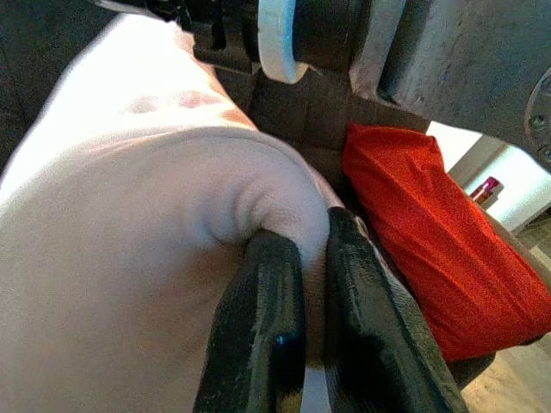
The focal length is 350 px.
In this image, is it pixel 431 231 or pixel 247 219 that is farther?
pixel 431 231

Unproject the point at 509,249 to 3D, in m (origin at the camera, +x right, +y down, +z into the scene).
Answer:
(0.508, 0.100, 0.757)

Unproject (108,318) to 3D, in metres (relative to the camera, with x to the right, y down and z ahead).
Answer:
(-0.049, 0.032, 0.097)

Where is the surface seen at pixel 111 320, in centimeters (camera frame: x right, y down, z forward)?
(-4.8, 3.3, 9.7)

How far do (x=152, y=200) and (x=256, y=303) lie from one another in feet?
0.15

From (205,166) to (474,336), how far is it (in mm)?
723

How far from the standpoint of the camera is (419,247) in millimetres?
736

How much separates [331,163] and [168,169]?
0.80 metres

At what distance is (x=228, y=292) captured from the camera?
69mm

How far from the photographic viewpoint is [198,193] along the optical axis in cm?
8.7

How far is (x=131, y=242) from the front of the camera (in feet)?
0.30

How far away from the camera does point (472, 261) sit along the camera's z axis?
0.72m

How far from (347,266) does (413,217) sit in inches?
29.99

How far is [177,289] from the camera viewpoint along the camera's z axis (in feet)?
0.31

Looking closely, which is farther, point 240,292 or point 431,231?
point 431,231

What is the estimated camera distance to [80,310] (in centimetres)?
9.7

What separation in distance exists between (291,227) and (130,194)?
45 millimetres

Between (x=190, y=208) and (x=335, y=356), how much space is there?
0.05 m

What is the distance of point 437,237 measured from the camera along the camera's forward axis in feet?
2.45

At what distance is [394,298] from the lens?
6.4cm

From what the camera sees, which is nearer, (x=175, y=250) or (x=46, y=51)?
(x=175, y=250)

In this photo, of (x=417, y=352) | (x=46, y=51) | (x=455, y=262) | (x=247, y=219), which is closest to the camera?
(x=417, y=352)

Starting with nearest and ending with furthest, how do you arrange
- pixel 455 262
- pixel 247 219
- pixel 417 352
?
1. pixel 417 352
2. pixel 247 219
3. pixel 455 262
